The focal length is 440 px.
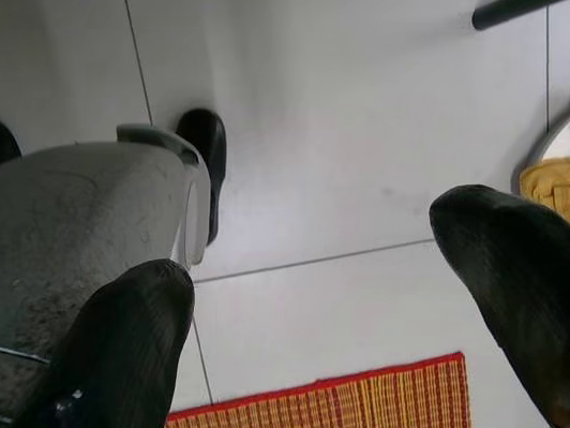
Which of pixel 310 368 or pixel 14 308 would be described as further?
pixel 310 368

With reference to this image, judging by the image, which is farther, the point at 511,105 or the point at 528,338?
the point at 511,105

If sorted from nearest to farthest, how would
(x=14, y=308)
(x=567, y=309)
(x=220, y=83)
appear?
(x=567, y=309), (x=14, y=308), (x=220, y=83)

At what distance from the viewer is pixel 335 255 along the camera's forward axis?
65.0 centimetres

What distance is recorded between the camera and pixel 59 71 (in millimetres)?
530

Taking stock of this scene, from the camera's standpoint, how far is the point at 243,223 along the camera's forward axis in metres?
0.614

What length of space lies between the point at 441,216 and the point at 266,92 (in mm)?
509

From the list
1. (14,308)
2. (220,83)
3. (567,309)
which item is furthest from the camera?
(220,83)

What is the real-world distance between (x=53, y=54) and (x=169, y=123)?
164 millimetres

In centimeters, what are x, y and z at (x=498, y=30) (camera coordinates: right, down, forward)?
(29.9, -25.7, 61.6)

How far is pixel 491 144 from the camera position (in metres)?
0.650

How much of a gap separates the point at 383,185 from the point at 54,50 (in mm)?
472

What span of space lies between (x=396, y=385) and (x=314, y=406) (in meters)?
0.145

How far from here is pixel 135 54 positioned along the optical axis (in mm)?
542

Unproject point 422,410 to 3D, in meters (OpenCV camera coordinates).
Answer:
(0.236, 0.337, 0.752)

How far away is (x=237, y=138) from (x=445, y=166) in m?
0.309

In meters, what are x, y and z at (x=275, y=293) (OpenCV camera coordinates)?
(-0.014, 0.121, 0.664)

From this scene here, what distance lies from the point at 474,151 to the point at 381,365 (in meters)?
0.365

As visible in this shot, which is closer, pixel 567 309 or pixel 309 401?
pixel 567 309

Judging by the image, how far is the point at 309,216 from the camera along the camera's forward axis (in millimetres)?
628

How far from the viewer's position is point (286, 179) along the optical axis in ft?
1.998

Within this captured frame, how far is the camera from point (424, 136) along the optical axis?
2.077ft

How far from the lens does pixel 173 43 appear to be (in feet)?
1.798
